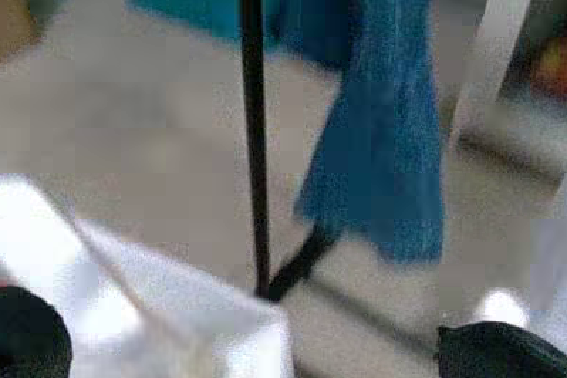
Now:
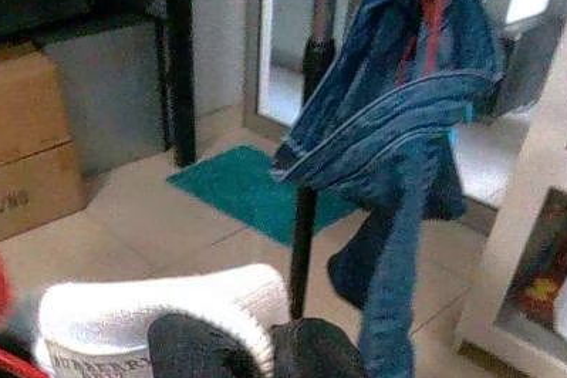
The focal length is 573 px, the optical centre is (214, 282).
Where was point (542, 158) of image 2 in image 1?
out of view
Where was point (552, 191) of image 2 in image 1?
out of view
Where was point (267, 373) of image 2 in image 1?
moved
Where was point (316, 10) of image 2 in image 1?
out of view
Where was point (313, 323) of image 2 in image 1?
on the gripper
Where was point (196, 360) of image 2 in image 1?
on the gripper
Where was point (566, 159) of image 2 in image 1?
out of view
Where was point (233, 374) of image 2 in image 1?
on the gripper
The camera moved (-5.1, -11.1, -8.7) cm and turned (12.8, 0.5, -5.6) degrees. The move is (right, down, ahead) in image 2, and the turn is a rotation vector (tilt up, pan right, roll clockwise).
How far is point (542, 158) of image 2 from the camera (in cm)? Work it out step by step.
Same point in image 1: out of view, so can't triangulate
Depth by eye ≈ 91.2 cm
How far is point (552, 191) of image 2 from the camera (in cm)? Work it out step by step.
Same point in image 1: out of view, so can't triangulate
Depth by eye ≈ 94.3 cm
